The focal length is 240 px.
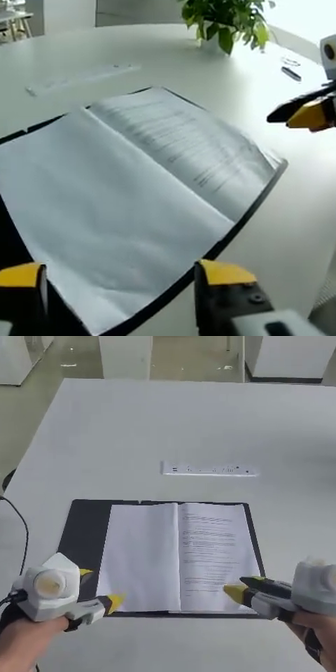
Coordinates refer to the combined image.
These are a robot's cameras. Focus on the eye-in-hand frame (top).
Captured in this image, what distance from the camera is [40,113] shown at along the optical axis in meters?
0.37

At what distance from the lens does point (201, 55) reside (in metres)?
0.81

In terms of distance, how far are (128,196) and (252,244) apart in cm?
15.2

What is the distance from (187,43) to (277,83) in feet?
1.42

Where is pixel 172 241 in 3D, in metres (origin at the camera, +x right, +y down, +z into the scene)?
(0.007, 0.073, 0.231)

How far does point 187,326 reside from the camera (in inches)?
6.91

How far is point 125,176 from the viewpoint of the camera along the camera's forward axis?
283mm

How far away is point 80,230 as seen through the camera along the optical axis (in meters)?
0.22

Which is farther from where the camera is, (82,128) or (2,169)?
(82,128)

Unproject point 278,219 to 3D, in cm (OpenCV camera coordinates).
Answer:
(14.7, 6.7, 28.4)

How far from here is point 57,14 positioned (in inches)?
83.71

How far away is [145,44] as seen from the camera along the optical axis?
31.95 inches

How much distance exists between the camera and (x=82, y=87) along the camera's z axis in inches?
18.14

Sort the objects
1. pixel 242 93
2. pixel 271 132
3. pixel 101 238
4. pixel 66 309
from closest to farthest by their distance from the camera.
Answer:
pixel 66 309 < pixel 101 238 < pixel 271 132 < pixel 242 93

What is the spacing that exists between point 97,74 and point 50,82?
0.12 metres

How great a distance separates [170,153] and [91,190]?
11.8 cm

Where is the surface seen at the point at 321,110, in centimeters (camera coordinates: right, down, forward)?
(18.9, -6.3, 23.9)

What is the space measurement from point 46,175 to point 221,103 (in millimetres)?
384

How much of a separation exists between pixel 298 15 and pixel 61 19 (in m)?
2.61

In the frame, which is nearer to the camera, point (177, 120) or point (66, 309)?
point (66, 309)

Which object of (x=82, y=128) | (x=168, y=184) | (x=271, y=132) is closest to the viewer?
(x=168, y=184)

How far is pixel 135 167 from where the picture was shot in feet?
0.97

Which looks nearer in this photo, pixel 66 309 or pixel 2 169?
pixel 66 309
